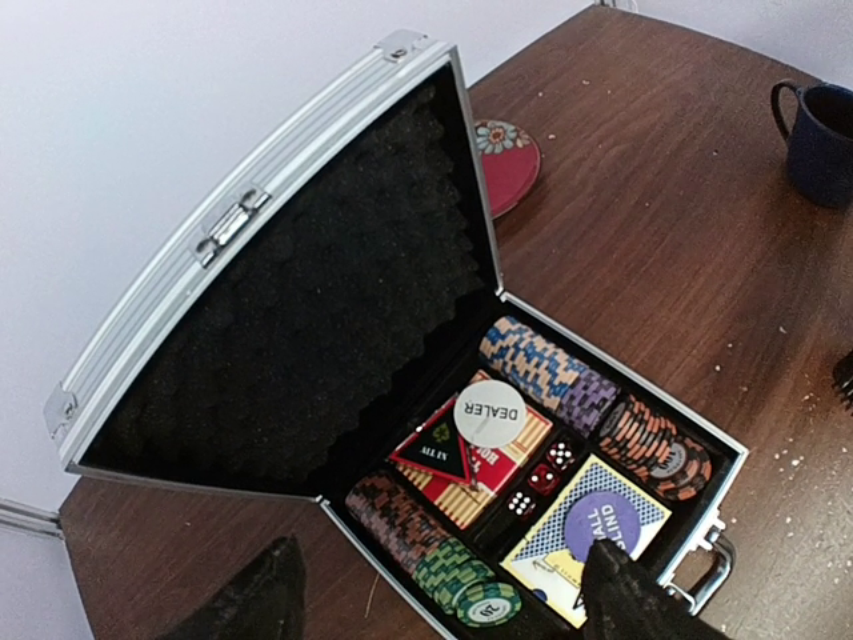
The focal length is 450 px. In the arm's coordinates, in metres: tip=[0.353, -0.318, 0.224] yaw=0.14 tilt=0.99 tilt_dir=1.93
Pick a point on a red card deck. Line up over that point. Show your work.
Red card deck: pixel (453, 487)
Spot straight below the gripper: (536, 568)
Error right in the picture ≈ -0.052 m
Error up in the picture ≈ 0.057 m
Picture right, in the arm's axes = (cos(yaw), sin(yaw)) = (cos(0.14), sin(0.14)) = (0.990, 0.140)
Picture up, in the arm's axes = (-sin(yaw), cos(yaw)) = (-0.140, 0.990)
Move = error right × picture right + error up × picture up = -0.052 × (0.990, 0.140) + 0.057 × (-0.140, 0.990) = (-0.059, 0.049) m
Target = tip + move = (0.353, -0.318) + (-0.059, 0.049) = (0.294, -0.269) m
Distance to move = √((-0.059)² + 0.049²) = 0.077 m
Lined up already (within 0.02 m)? 0.077 ≥ 0.02, so no
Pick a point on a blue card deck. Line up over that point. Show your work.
Blue card deck: pixel (567, 554)
Spot straight below the gripper: (536, 568)
Error right in the picture ≈ 0.019 m
Error up in the picture ≈ 0.008 m
Picture right, in the arm's axes = (cos(yaw), sin(yaw)) = (cos(0.14), sin(0.14)) = (0.990, 0.140)
Picture up, in the arm's axes = (-sin(yaw), cos(yaw)) = (-0.140, 0.990)
Move = error right × picture right + error up × picture up = 0.019 × (0.990, 0.140) + 0.008 × (-0.140, 0.990) = (0.018, 0.011) m
Target = tip + move = (0.353, -0.318) + (0.018, 0.011) = (0.371, -0.307) m
Distance to move = √(0.018² + 0.011²) = 0.021 m
Lined up already (within 0.02 m)? 0.021 ≥ 0.02, so no
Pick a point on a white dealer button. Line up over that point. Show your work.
White dealer button: pixel (488, 410)
Spot straight below the gripper: (536, 568)
Error right in the picture ≈ -0.024 m
Error up in the picture ≈ 0.103 m
Picture right, in the arm's axes = (cos(yaw), sin(yaw)) = (cos(0.14), sin(0.14)) = (0.990, 0.140)
Picture up, in the arm's axes = (-sin(yaw), cos(yaw)) = (-0.140, 0.990)
Move = error right × picture right + error up × picture up = -0.024 × (0.990, 0.140) + 0.103 × (-0.140, 0.990) = (-0.038, 0.099) m
Target = tip + move = (0.353, -0.318) + (-0.038, 0.099) = (0.315, -0.219) m
Distance to move = √((-0.038)² + 0.099²) = 0.106 m
Lined up already (within 0.02 m)? 0.106 ≥ 0.02, so no
